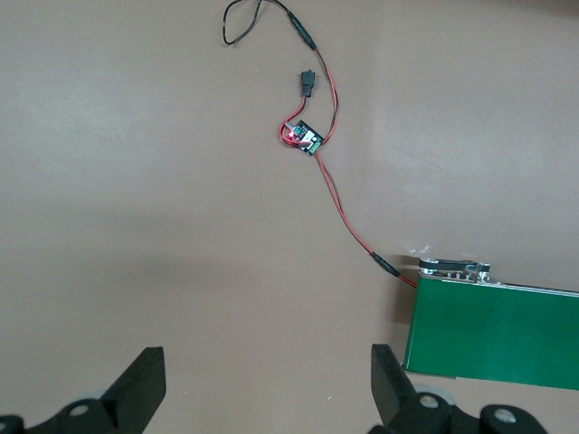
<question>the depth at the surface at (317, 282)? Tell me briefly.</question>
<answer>Around 23.2 in.</answer>
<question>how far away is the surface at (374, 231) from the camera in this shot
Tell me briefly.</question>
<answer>Maybe 22.8 in.</answer>
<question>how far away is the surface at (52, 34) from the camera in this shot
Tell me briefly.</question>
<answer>Roughly 21.2 in from the viewpoint.</answer>
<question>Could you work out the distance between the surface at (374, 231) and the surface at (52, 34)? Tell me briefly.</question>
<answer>The distance is about 23.3 in.</answer>
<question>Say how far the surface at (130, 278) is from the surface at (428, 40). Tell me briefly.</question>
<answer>Approximately 24.2 in.</answer>
